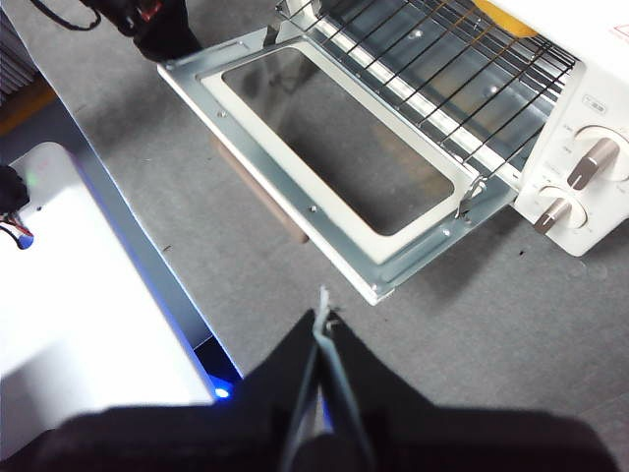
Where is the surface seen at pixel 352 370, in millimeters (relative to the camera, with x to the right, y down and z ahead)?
(6, 28, 92)

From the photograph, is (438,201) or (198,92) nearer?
(198,92)

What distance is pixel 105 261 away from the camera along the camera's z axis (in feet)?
1.446

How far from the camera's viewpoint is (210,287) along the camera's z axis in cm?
41.7

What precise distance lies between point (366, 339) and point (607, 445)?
0.634 ft

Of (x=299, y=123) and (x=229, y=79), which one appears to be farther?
(x=299, y=123)

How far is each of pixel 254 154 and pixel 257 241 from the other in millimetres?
123

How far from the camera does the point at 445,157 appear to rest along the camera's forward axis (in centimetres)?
39.0

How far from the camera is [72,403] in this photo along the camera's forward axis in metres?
0.399

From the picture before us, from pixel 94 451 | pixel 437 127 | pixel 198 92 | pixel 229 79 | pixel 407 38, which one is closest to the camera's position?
pixel 94 451

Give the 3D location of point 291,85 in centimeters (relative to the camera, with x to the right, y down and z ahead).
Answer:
(-3.3, -16.1, 47.9)

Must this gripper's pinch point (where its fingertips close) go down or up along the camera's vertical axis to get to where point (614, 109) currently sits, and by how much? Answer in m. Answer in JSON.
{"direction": "up", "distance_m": 0.088}

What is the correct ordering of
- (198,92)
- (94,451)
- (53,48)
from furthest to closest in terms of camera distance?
1. (53,48)
2. (198,92)
3. (94,451)

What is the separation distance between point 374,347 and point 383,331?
0.050ft

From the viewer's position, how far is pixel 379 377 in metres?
0.090

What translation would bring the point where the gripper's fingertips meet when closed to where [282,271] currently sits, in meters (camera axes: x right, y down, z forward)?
(-0.037, 0.009, 0.278)

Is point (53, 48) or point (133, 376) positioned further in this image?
point (53, 48)

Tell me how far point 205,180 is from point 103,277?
0.137m

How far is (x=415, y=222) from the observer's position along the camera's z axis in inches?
12.99

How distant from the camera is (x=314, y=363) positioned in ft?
0.346

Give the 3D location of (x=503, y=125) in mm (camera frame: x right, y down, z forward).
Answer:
(162, -98, 399)

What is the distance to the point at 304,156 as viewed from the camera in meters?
0.448

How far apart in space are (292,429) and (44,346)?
43.3 cm

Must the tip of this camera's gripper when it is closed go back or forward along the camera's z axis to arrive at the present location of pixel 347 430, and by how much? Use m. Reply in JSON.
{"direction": "back", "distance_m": 0.045}

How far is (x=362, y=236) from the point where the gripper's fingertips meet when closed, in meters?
0.173

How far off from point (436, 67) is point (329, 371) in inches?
15.47

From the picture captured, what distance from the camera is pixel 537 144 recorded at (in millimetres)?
290
